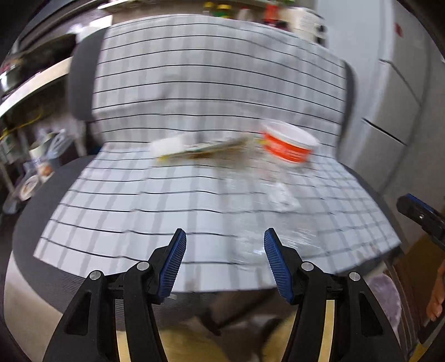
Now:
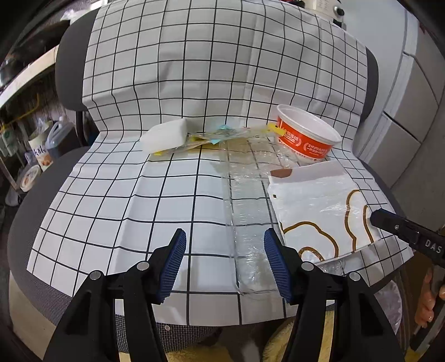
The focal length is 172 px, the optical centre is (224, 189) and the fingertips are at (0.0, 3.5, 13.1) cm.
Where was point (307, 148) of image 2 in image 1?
[288, 153]
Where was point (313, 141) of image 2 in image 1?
[293, 147]
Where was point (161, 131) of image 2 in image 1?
[165, 142]
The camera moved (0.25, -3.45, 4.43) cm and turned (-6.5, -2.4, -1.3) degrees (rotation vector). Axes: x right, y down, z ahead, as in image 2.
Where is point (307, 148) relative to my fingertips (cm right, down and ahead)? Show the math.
In image 1: (288, 153)
Lens distortion: too large to triangulate
Depth: about 27.0 cm
Right of the camera: about 14.6 cm
Down from the camera: about -7.3 cm
Offset = (right, down, depth) - fingertips = (14.6, -7.3, 27.0) - (0.0, 3.5, 13.1) = (14.6, -10.8, 13.9) cm
Between the fingers? no
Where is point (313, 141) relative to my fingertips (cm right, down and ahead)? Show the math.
In image 1: (293, 147)
Lens distortion: too large to triangulate
Depth: about 25.7 cm
Right of the camera: about 15.3 cm
Down from the camera: about -8.2 cm
Offset = (right, down, depth) - fingertips = (15.3, -8.2, 25.7) - (0.0, 3.5, 13.1) = (15.3, -11.7, 12.6) cm
Between the fingers? no
